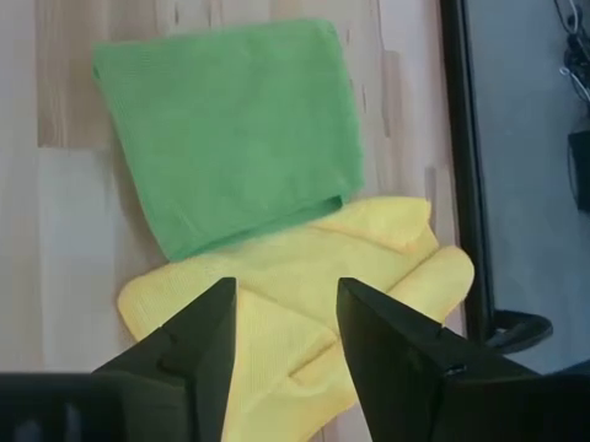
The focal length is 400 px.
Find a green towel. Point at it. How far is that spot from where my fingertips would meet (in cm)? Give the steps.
Where the fingertips would meet: pixel (289, 292), depth ≈ 10.9 cm
Green towel: pixel (230, 102), depth ≈ 30.7 cm
Forward = object depth - fingertip depth = 30.7 - 10.9 = 19.8 cm
Right of the fingertips ≈ -2.6 cm
Down from the fingertips ≈ -11.2 cm
Distance = √(forward² + right² + down²) = √(19.8² + (-2.6)² + (-11.2)²) = 22.9 cm
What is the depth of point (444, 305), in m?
0.377
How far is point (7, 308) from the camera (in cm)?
23.1
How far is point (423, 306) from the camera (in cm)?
36.7
